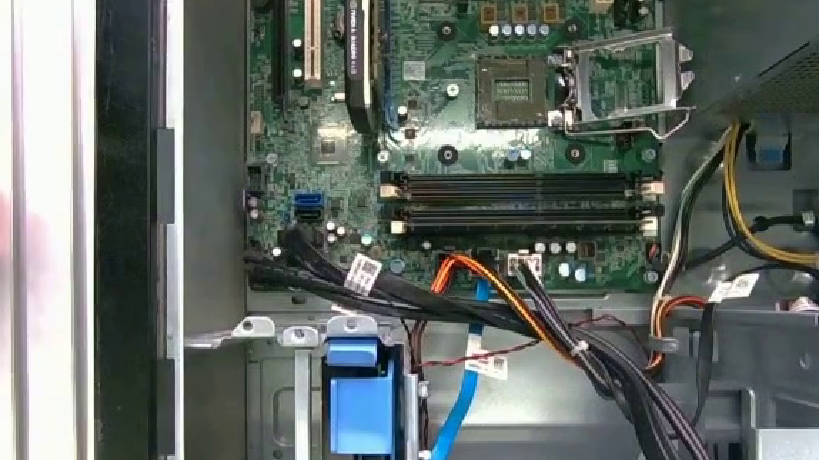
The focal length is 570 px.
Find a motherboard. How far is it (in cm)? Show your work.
Pixel: (427, 99)
Opposite edges: (247, 115), (642, 115)
Size in the image = 642 - 247 = 395 px
True size ~ 22.7 cm
Distance = focal length * true size / size in the image = 570 * 22.7 / 395 = 32.8 cm
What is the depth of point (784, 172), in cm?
34.1
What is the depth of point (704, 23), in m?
0.293
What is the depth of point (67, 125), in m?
0.363
